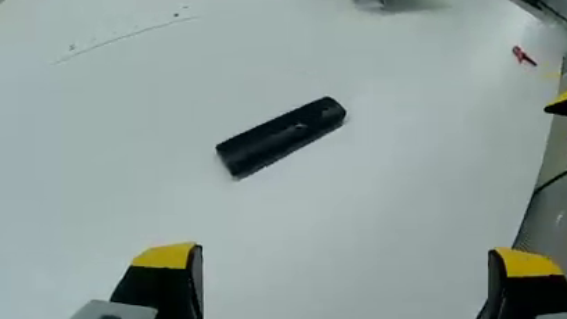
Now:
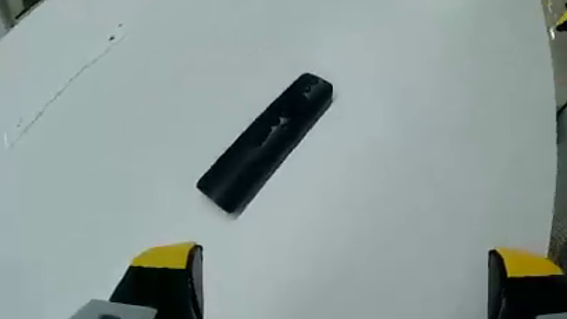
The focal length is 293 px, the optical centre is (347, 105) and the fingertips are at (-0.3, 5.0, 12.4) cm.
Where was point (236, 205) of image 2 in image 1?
[242, 171]
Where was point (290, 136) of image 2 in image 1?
[302, 138]
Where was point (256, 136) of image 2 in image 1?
[273, 128]
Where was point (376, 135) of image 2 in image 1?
[370, 159]
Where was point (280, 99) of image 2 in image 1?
[301, 109]
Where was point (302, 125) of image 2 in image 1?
[314, 133]
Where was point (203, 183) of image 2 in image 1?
[221, 147]
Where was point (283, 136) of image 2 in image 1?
[296, 137]
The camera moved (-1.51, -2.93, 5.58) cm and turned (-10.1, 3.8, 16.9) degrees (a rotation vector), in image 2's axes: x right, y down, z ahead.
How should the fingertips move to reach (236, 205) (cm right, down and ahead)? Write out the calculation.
Match in image 1: (242, 171)
Lens distortion: significant, but it mostly cancels in the depth
Corrected for the turn = (242, 171) rotated by (10.1, -3.8, -16.9) degrees = (240, 150)
Parallax in y = 150 - 205 = -55 px
Pixels from centre = 150 - 105 = 45 px
Depth = (focal length × move down - pixels from centre × move ahead) / parallax = (293 × (-2.93) - 45 × 5.58) / (-55) = (-858.49 - 251.1) / (-55) = -1109.59 / (-55) = 20.2 cm
Right of the camera ≈ -8.5 cm
Down from the camera ≈ 7.6 cm
Offset = (right, down, depth) - fingertips = (-8.5, 7.6, 20.2) - (-0.3, 5.0, 12.4) = (-8.2, 2.6, 7.8) cm
Between the fingers? no
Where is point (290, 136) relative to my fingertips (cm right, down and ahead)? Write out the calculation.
Match in image 1: (302, 138)
Lens distortion: small
Corrected for the turn = (302, 138) rotated by (10.1, -3.8, -16.9) degrees = (287, 102)
Parallax in y = 102 - 136 = -34 px
Pixels from centre = 102 - 105 = -3 px
Depth = (focal length × move down - pixels from centre × move ahead) / parallax = (293 × (-2.93) - (-3) × 5.58) / (-34) = (-858.49 - (-16.74)) / (-34) = -841.75 / (-34) = 24.8 cm
Right of the camera = (x - centre x) × depth / focal length = (290 - 347) × 24.8 / 293 = -4.8 cm
Down from the camera = (y - centre y) × depth / focal length = (136 - 105) × 24.8 / 293 = 2.6 cm
Offset = (right, down, depth) - fingertips = (-4.8, 2.6, 24.8) - (-0.3, 5.0, 12.4) = (-4.5, -2.4, 12.4) cm
Between the fingers? no
